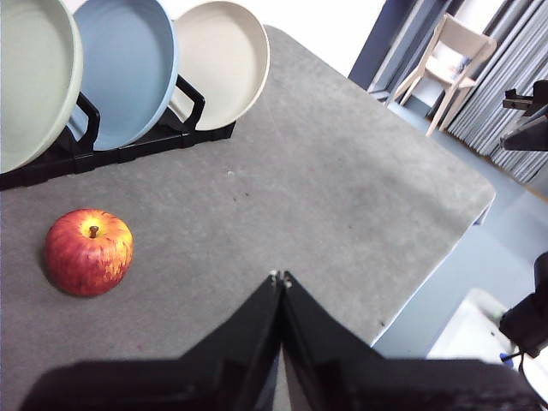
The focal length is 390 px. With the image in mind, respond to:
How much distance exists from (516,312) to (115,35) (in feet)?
2.217

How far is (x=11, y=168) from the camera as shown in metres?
0.378

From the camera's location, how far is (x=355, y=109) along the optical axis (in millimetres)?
945

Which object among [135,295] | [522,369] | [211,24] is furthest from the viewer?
[211,24]

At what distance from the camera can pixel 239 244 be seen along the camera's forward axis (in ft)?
1.585

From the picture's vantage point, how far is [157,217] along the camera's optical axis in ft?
1.533

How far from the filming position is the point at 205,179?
0.550 meters

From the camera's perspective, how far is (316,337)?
87 mm

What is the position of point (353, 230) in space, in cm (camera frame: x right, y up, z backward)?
(11.1, -3.7, -59.2)

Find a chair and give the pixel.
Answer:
(462, 39)

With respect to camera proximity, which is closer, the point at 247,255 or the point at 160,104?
the point at 160,104

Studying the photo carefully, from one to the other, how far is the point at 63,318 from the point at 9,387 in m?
0.067

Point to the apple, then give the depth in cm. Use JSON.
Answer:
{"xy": [88, 251], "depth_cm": 33.6}

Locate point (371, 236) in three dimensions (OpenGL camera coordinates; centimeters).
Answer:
(14.0, -4.7, -59.8)

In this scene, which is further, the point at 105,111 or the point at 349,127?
the point at 349,127

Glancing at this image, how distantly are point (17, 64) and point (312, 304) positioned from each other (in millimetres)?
462

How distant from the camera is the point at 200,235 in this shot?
1.545 feet

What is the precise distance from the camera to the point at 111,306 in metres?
0.369

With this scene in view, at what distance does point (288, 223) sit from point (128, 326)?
254 mm
